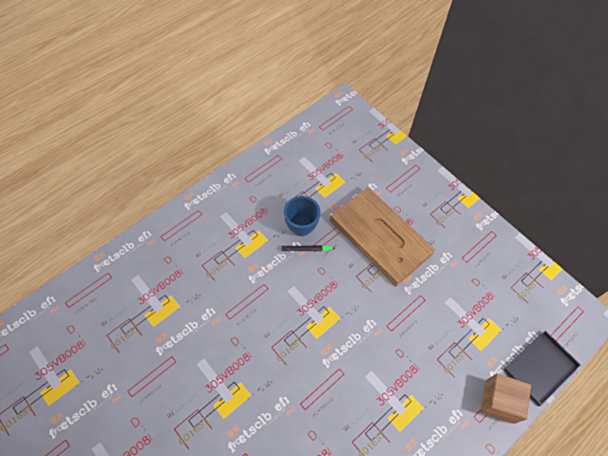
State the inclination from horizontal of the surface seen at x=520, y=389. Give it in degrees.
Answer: 0 degrees
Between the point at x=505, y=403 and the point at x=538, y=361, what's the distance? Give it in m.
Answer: 0.11 meters
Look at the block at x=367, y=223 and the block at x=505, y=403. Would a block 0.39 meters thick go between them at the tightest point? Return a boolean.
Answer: false
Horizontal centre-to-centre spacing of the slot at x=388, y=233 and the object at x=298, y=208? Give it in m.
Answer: 0.14 meters
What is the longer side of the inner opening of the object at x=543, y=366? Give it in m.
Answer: 0.09 meters
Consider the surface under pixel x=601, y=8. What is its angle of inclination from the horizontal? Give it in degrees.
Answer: 90 degrees
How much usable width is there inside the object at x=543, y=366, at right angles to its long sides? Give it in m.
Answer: 0.06 meters
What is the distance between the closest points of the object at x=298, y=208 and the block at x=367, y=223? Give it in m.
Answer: 0.02 meters
